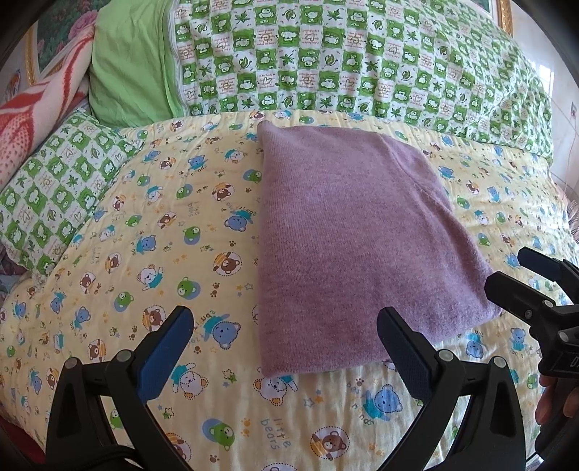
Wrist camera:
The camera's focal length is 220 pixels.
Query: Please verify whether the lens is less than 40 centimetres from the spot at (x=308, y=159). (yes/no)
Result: yes
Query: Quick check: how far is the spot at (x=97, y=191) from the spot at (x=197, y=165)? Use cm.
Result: 20.5 centimetres
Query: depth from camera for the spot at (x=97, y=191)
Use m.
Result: 0.285 metres
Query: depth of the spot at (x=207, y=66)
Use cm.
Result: 30.0 centimetres
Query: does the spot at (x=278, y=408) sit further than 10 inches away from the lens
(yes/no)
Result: no
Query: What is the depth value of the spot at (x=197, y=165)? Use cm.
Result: 30.7 centimetres
